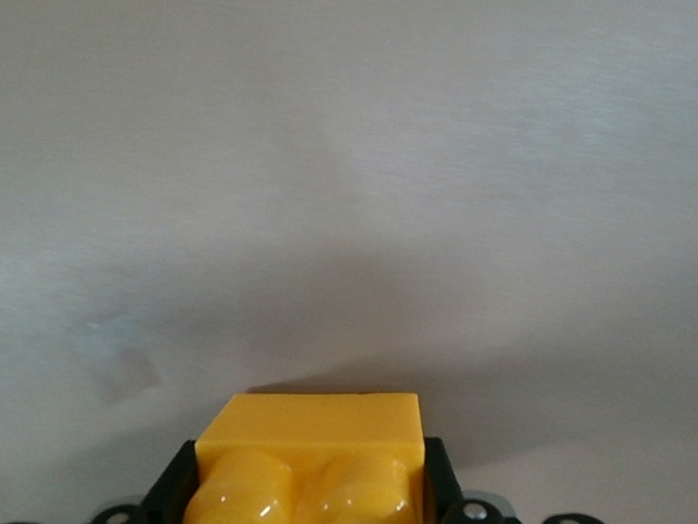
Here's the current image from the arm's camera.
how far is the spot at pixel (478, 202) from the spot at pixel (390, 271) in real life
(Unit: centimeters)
About 3.6cm.
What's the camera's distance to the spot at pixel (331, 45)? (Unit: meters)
Roughly 0.164m from the viewpoint.
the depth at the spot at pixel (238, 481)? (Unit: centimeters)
12.2cm or so.
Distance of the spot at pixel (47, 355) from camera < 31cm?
yes
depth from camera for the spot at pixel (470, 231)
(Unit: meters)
It's roughly 0.166m from the lens.
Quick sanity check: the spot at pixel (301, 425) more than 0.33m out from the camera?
no
